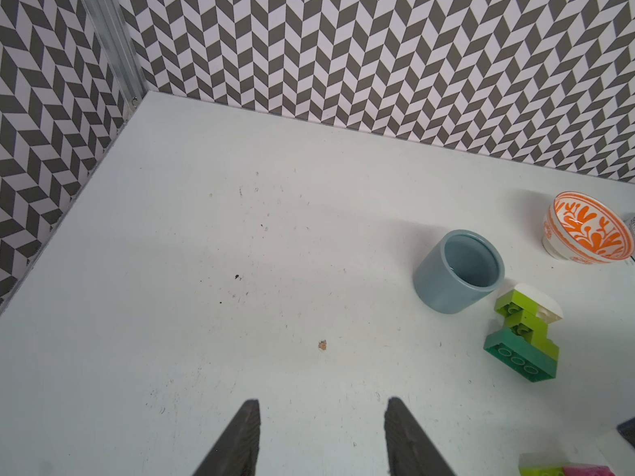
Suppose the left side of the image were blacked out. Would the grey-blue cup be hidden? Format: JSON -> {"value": "no"}
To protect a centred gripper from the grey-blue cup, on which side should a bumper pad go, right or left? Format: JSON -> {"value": "right"}
